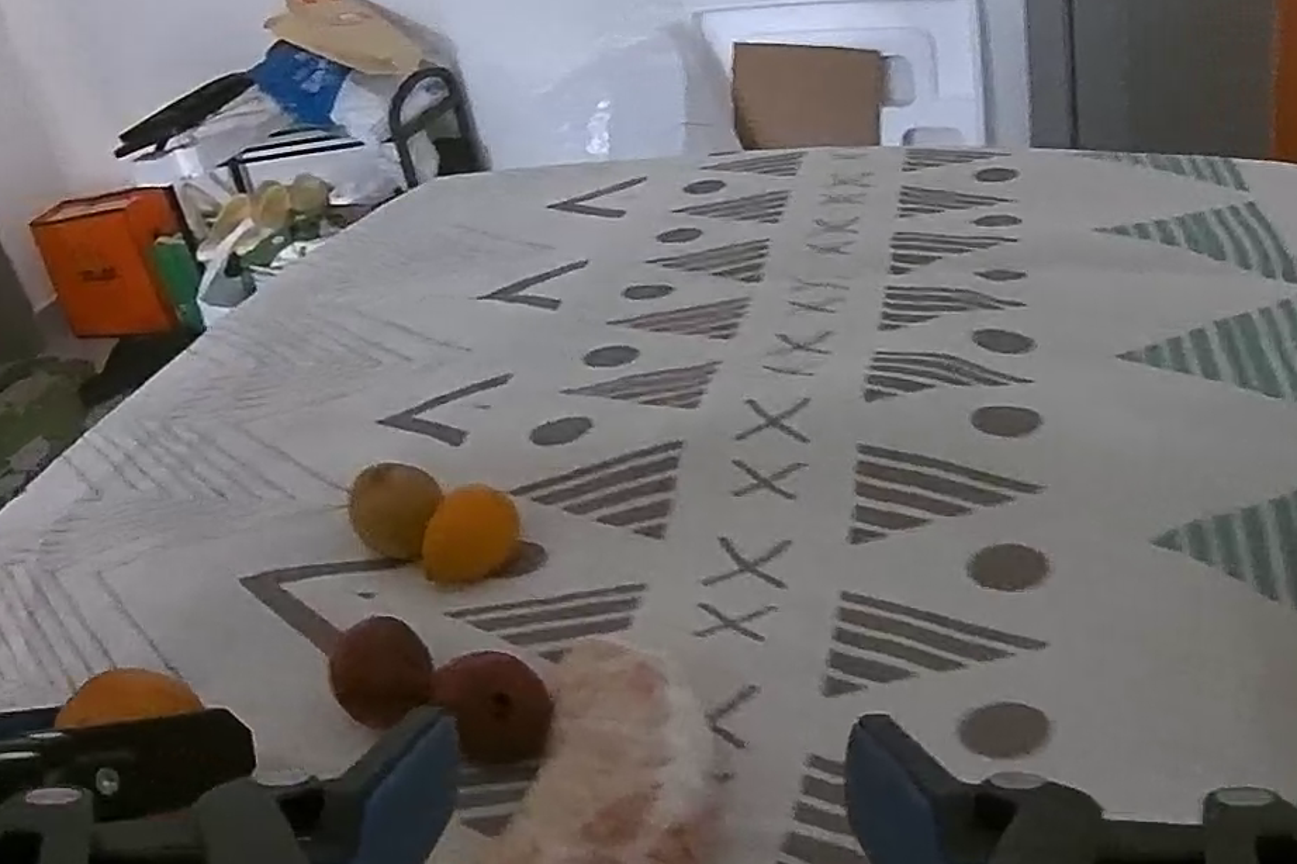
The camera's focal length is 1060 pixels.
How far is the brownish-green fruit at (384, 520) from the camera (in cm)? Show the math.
Actual size ≈ 2.6 cm
Edges: (372, 551), (409, 463)
Size in the image = sqrt((409 - 372)^2 + (551 - 463)^2) = 95 px
Depth = focal length * actual size / size in the image = 1060 * 2.6 / 95 = 29.0 cm
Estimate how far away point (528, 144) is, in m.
1.877
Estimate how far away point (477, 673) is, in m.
0.220
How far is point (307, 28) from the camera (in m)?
1.716
